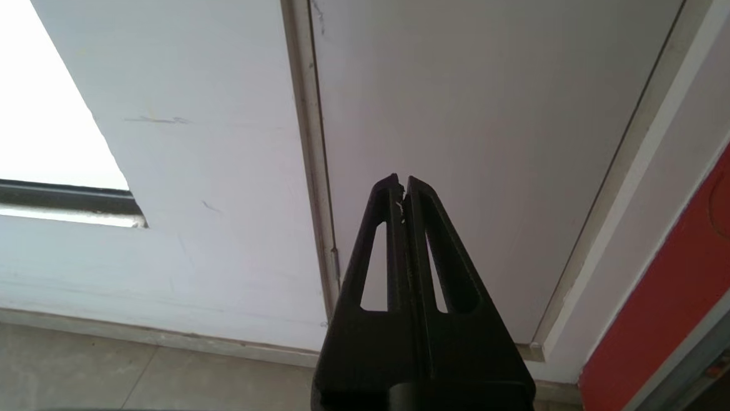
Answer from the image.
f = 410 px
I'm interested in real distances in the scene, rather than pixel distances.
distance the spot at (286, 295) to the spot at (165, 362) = 54.7 centimetres
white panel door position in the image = (466, 102)
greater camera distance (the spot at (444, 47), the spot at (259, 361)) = The spot at (259, 361)
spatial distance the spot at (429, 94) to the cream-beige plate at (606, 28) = Can't see any cream-beige plate
